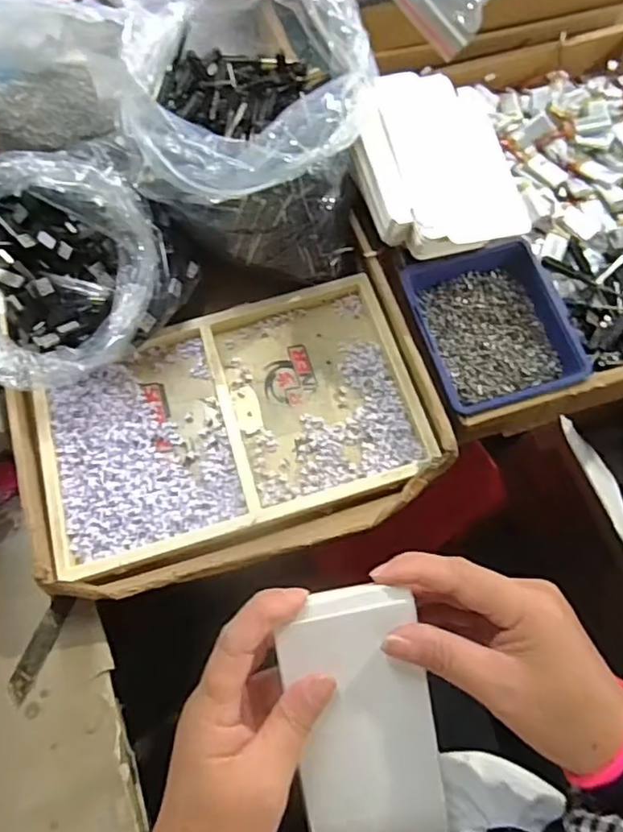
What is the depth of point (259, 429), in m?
0.523
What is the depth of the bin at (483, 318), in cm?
53.4
